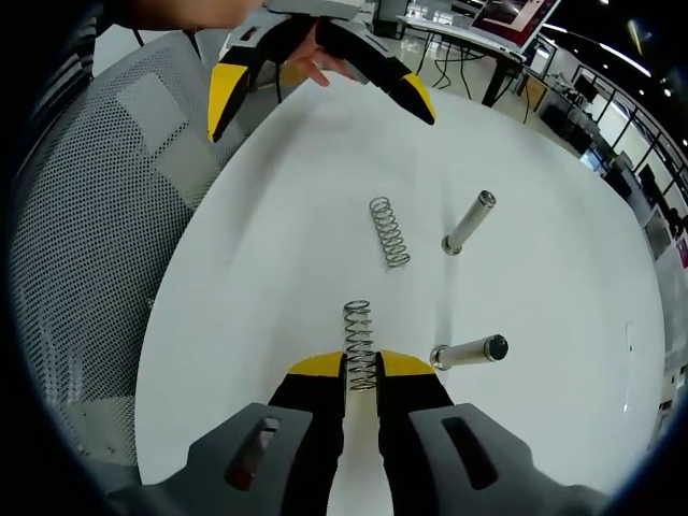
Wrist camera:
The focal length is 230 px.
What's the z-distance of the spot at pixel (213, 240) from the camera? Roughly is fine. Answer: Around 15 cm
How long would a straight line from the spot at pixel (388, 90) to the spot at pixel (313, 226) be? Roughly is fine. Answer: Around 13 cm
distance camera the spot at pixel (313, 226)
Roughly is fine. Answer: Around 16 cm
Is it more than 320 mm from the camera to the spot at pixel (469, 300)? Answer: No
